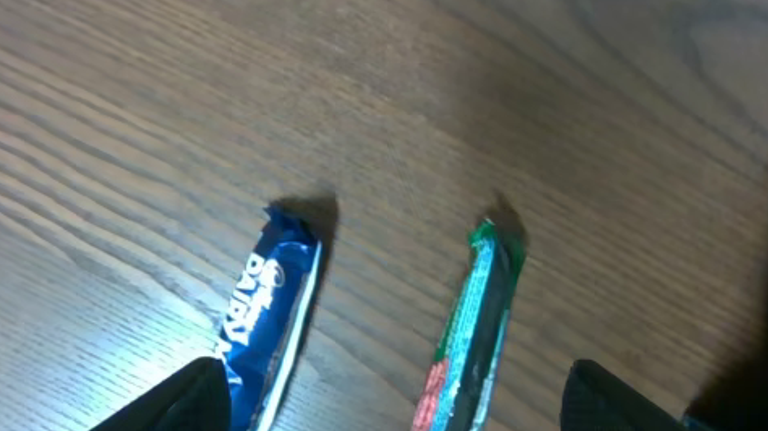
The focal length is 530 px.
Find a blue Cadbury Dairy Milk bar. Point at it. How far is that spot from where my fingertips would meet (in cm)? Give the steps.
Where the fingertips would meet: at (385, 386), depth ~ 9.5 cm
Blue Cadbury Dairy Milk bar: at (263, 323), depth ~ 24.1 cm
Ahead = object depth - fingertip depth = 24.1 - 9.5 = 14.6 cm
Right of the fingertips ~ -5.8 cm
Down from the fingertips ~ 2.3 cm
Distance = sqrt(ahead**2 + right**2 + down**2) = sqrt(14.6**2 + (-5.8)**2 + 2.3**2) = 15.9 cm
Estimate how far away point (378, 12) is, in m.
0.273
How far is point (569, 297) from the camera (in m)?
0.274
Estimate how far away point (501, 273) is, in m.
0.244
